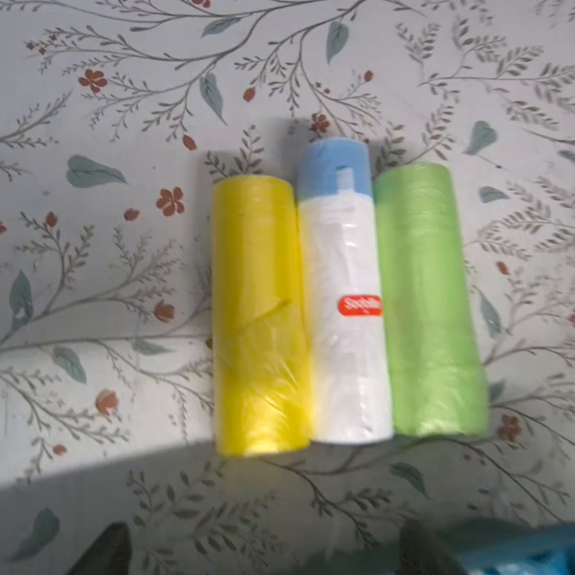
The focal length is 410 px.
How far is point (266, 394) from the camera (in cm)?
18.8
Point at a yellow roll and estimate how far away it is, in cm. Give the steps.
Pixel: (260, 336)
Edges: (258, 176), (263, 454)
Size in the image = sqrt((263 - 258)^2 + (454 - 176)^2) = 278 px
Physical size: about 12.4 cm
Distance from the camera = focal length * physical size / size in the image = 410 * 12.4 / 278 = 18.3 cm
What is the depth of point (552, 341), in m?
0.269
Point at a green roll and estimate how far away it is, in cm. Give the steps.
Pixel: (435, 362)
Edges: (418, 163), (443, 433)
Size in the image = sqrt((443 - 418)^2 + (433 - 163)^2) = 271 px
Physical size: about 12.9 cm
Distance from the camera = focal length * physical size / size in the image = 410 * 12.9 / 271 = 19.5 cm
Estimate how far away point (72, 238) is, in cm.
22.2
